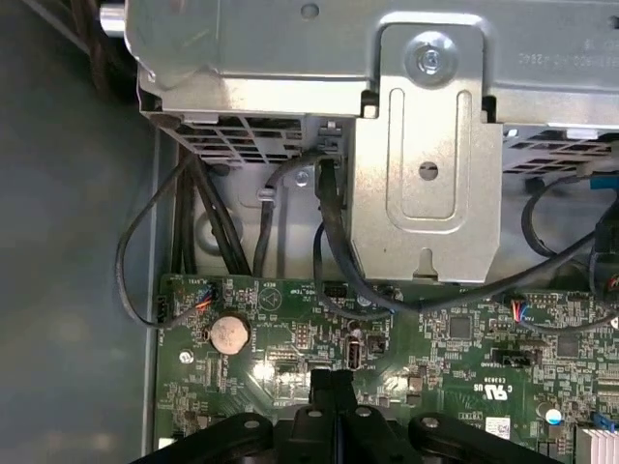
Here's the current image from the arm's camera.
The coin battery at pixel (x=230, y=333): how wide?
2.1 cm
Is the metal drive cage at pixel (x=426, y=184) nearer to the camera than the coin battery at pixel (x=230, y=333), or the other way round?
the metal drive cage
